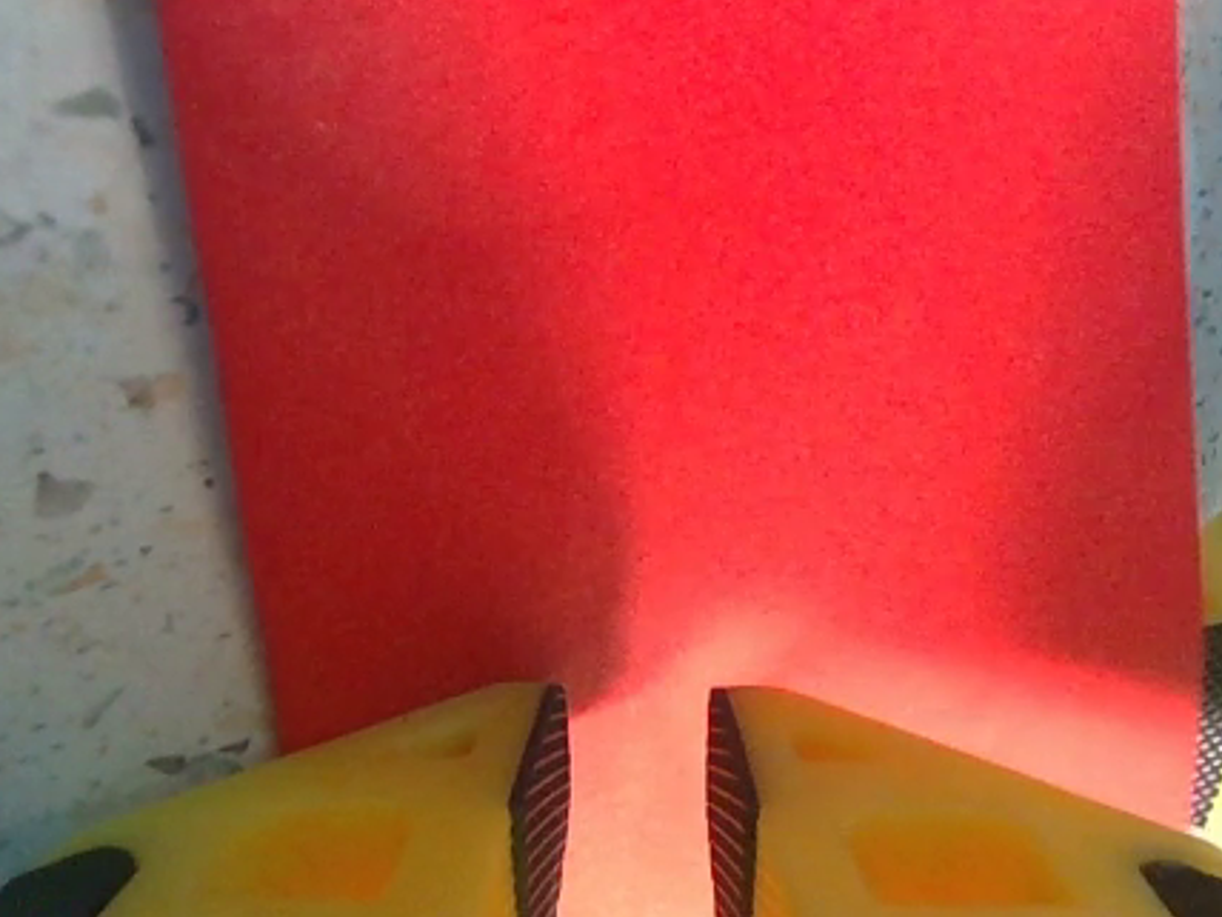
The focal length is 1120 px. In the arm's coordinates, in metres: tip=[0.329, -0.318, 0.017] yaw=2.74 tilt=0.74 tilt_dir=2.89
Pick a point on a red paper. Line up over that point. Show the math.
Red paper: at (672, 78)
Going straight down, the gripper lands at: (615, 720)
Error right in the image ≈ 0.006 m
Error up in the image ≈ 0.053 m
Image right, in the arm's axes = (cos(yaw), sin(yaw)) = (cos(2.74), sin(2.74)) = (-0.920, 0.391)
Image up, in the arm's axes = (-sin(yaw), cos(yaw)) = (-0.391, -0.920)
Move = error right × image right + error up × image up = 0.006 × (-0.920, 0.391) + 0.053 × (-0.391, -0.920) = (-0.026, -0.046) m
Goal = tip + move = (0.329, -0.318) + (-0.026, -0.046) = (0.303, -0.364) m
Length of the move = √((-0.026)² + (-0.046)²) = 0.053 m
Lined up to begin with (within 0.02 m)? 0.053 ≥ 0.02, so no
